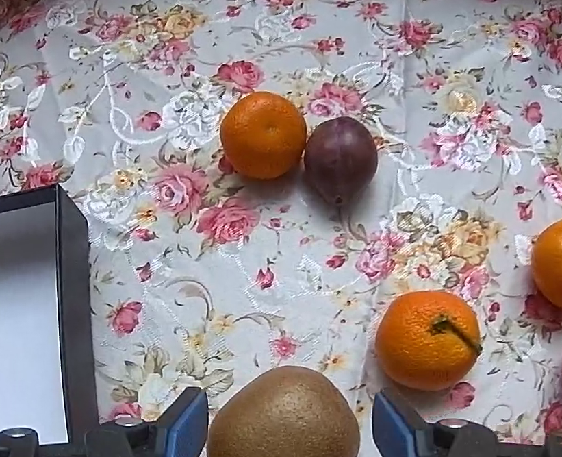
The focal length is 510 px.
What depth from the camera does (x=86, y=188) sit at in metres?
0.25

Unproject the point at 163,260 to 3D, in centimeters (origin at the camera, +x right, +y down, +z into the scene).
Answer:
(-5.4, 1.4, 23.0)

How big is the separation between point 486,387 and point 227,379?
4.47 inches

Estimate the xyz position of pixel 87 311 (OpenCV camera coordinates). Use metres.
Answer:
(-0.087, 0.036, 0.215)

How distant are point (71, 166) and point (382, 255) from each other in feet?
0.54

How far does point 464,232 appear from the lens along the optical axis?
9.19 inches

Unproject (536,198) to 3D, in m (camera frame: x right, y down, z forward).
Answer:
(0.131, -0.018, 0.240)

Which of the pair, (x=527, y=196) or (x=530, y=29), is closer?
(x=527, y=196)

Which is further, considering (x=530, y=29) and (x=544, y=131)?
(x=530, y=29)

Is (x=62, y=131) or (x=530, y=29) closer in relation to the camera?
(x=62, y=131)

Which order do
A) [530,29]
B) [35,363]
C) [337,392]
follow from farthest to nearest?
[530,29]
[35,363]
[337,392]

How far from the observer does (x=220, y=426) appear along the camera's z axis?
17.1cm

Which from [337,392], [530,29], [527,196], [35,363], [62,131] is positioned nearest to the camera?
[337,392]

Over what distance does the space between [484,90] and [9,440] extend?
276 mm

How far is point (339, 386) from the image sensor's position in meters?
0.21

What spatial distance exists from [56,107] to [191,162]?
94 mm

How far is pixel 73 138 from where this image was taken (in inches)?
10.22

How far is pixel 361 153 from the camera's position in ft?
0.73

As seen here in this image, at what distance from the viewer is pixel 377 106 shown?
26.3 centimetres

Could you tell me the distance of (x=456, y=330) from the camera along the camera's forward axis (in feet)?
0.60

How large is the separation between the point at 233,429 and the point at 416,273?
10.9 cm

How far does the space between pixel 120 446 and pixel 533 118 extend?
0.27 meters

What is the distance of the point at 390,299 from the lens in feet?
0.72
